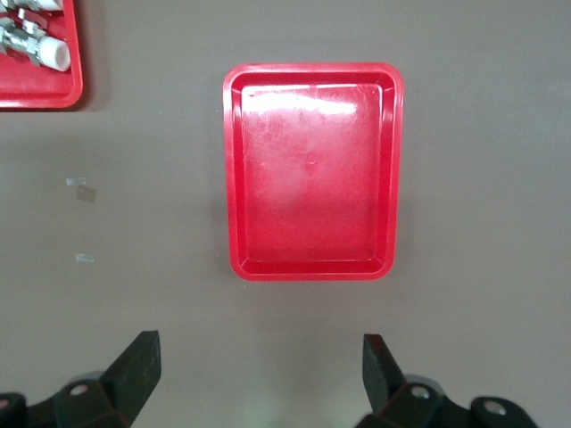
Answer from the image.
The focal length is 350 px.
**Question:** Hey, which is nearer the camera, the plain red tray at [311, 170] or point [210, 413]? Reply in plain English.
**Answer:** The plain red tray at [311, 170], it seems.

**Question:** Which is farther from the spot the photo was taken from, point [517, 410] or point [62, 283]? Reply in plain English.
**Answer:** I'd go with point [62, 283].

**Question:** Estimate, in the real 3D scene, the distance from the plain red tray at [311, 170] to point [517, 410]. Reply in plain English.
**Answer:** Just about 47 cm.

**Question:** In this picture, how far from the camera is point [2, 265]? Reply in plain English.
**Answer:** Close to 59 cm.

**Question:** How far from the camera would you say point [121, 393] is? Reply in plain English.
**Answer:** 12 cm from the camera.

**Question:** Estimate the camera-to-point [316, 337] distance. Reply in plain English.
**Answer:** I'd estimate 62 cm.

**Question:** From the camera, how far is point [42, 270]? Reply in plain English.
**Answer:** Somewhere near 60 cm.

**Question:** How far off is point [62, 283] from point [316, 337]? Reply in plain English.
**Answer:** Best guess: 46 cm.

